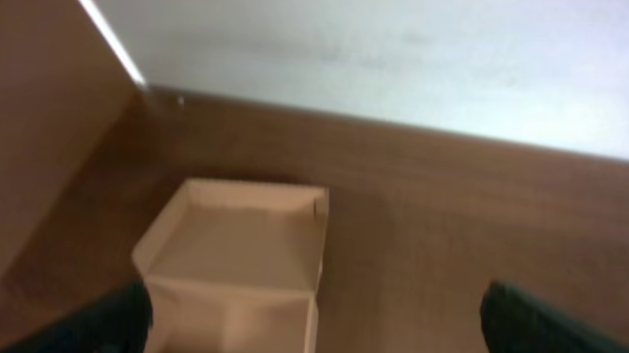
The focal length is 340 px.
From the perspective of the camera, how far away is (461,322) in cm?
42.7

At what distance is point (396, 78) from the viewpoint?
52.8 cm

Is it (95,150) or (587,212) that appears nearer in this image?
(587,212)

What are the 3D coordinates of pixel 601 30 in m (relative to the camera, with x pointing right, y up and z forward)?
(0.333, 0.169, 0.387)

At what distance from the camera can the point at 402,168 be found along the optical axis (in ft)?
1.839

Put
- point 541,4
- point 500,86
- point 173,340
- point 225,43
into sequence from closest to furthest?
point 541,4 → point 173,340 → point 500,86 → point 225,43

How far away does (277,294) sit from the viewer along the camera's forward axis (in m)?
0.463

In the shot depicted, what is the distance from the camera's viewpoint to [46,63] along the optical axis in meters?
0.524

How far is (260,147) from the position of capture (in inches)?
23.84

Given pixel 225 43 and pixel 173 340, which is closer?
pixel 173 340

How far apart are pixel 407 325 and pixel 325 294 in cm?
11.2

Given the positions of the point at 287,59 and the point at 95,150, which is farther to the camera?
the point at 95,150

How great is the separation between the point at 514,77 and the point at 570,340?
1.628 feet

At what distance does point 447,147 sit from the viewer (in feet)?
1.891

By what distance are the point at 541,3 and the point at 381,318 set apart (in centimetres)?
42.2

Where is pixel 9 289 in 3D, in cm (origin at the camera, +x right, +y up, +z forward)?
(-44.0, -16.3, 49.6)

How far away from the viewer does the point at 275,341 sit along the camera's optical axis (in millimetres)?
431

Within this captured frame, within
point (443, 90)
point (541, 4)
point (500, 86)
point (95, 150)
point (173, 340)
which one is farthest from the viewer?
point (95, 150)

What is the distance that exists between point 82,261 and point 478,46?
2.103ft

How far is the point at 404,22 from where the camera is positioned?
447mm

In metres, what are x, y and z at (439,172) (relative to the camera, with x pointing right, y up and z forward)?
(0.203, 0.006, 0.551)

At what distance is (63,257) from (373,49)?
558 mm

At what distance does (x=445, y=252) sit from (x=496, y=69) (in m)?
0.265
